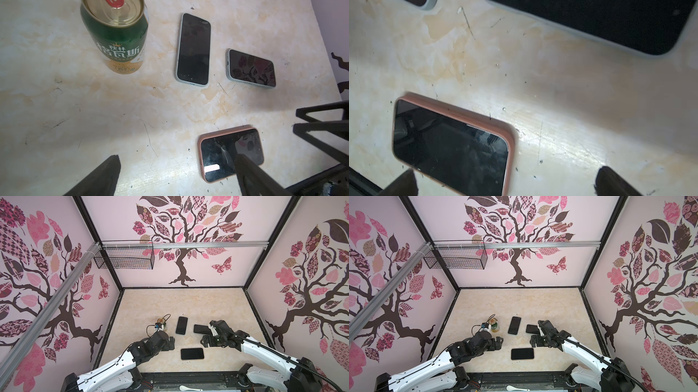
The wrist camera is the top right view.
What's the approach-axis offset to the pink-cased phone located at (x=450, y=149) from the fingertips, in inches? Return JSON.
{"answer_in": 3.0}
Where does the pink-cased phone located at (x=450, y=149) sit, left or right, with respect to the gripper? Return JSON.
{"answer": "left"}
